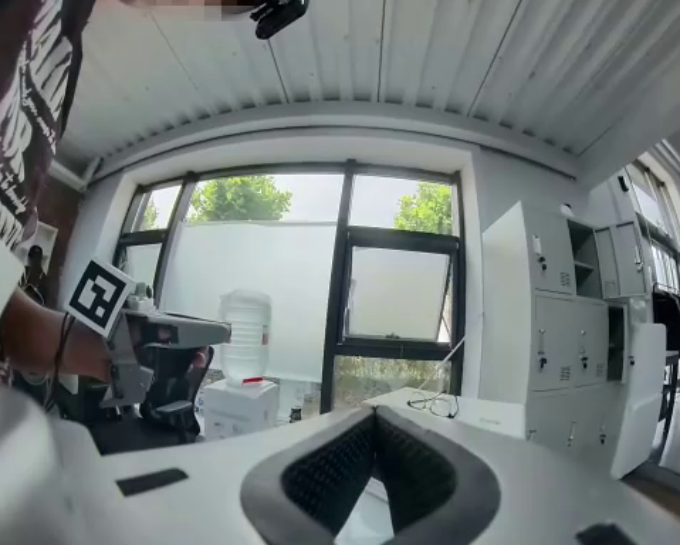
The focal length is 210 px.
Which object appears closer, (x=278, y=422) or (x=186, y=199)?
(x=278, y=422)

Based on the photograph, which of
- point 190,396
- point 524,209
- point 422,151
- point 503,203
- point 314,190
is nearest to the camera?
point 524,209

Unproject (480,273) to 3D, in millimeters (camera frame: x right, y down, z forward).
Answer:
(873, -16, 1171)

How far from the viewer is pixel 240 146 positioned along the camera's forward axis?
1.70 metres

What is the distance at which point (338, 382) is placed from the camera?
143.6 centimetres

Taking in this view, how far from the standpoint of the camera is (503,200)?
126.9cm

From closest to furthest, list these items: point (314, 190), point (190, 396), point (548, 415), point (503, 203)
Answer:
point (548, 415)
point (190, 396)
point (503, 203)
point (314, 190)

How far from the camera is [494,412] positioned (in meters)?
0.39

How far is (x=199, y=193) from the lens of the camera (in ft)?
6.67

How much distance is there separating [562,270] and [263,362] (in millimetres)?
1572

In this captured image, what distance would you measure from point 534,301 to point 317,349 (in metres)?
1.33

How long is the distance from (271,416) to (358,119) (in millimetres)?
2042

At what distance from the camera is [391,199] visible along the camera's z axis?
5.751 ft

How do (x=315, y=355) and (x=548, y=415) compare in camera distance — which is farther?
(x=315, y=355)

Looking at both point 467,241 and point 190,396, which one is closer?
point 190,396

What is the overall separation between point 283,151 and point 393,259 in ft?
4.27

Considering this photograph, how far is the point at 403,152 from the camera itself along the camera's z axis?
5.254 ft

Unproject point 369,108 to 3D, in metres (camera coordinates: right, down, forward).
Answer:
(0.184, -1.260, 1.458)

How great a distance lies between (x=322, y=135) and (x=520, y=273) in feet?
5.32

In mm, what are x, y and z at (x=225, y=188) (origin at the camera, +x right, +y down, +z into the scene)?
(-1121, -830, 1984)

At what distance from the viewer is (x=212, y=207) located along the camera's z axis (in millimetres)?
1944

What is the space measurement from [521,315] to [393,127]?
5.145ft

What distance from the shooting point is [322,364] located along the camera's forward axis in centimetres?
135.5
